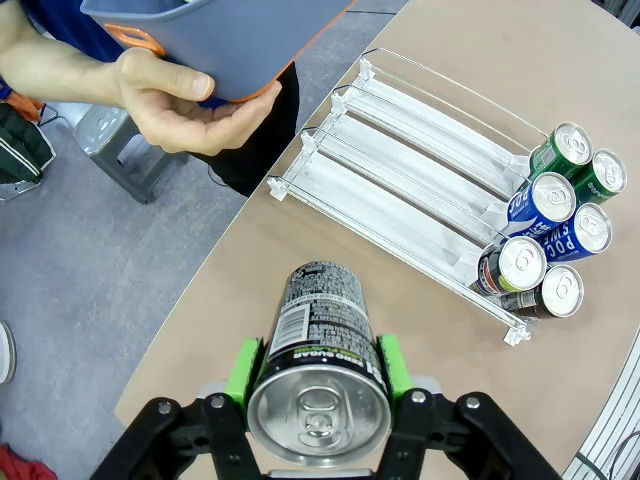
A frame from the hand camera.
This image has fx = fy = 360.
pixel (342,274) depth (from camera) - 0.181 m.
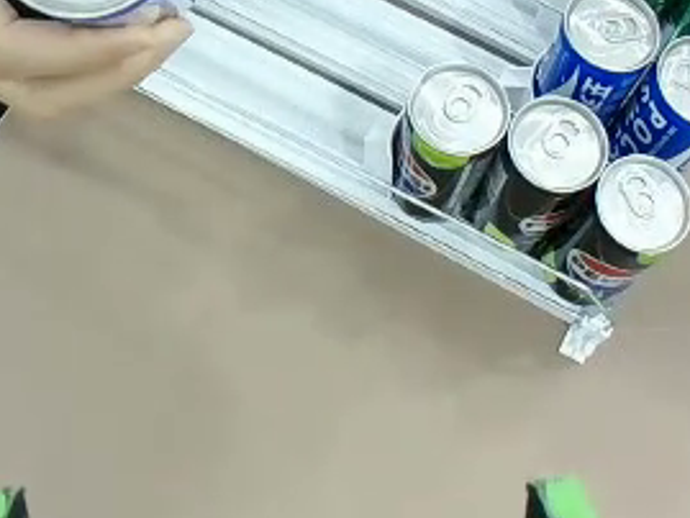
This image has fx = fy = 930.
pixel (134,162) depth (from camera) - 0.567 m.
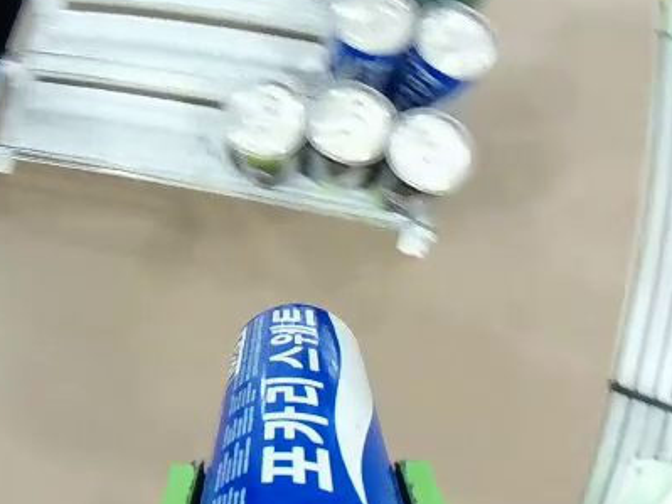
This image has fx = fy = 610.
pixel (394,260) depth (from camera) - 0.485 m.
